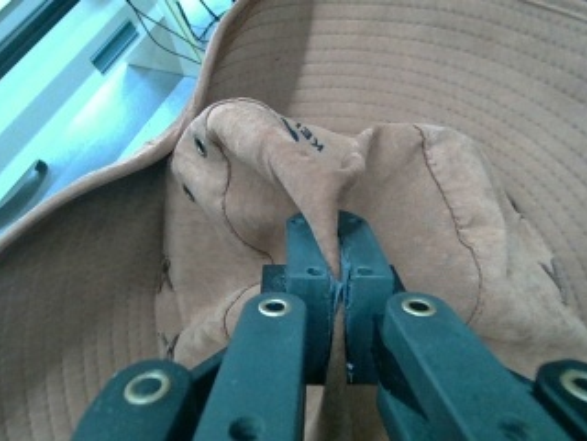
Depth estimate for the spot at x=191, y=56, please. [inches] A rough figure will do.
Somewhere near 65 in.
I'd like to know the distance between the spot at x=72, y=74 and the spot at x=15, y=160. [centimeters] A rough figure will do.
Around 34 cm.
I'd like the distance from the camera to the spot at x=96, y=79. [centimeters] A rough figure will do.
Close to 136 cm.
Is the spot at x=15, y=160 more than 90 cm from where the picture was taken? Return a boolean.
True
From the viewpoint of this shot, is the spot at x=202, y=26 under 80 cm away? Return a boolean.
False
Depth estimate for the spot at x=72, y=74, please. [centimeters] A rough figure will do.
130 cm.
